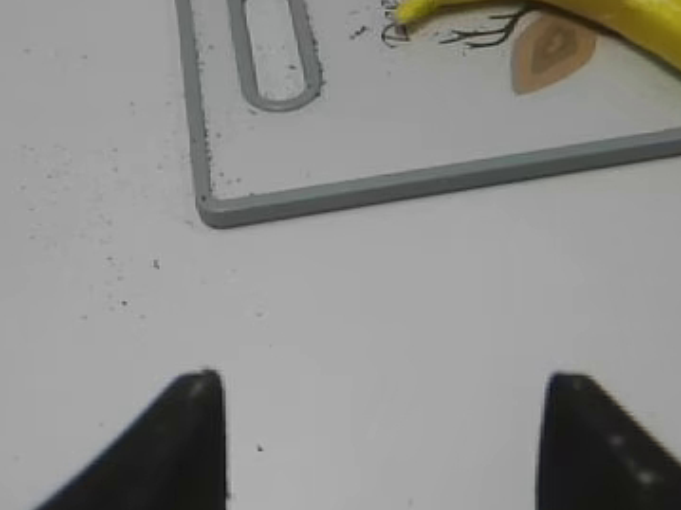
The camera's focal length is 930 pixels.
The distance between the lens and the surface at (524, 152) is 0.420m.
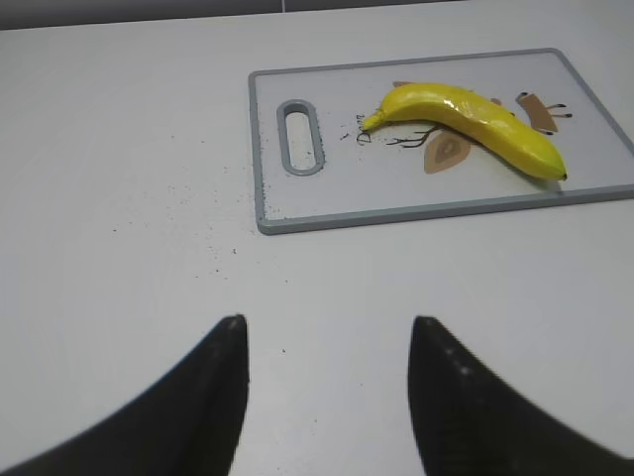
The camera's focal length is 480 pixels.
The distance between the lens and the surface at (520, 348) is 0.345m.
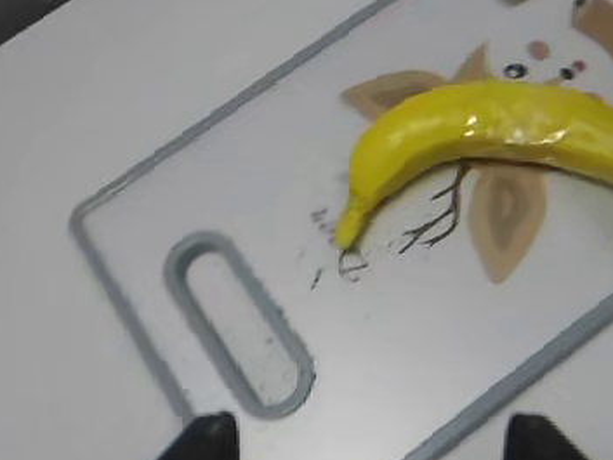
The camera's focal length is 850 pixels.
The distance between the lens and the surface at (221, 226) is 0.458m.
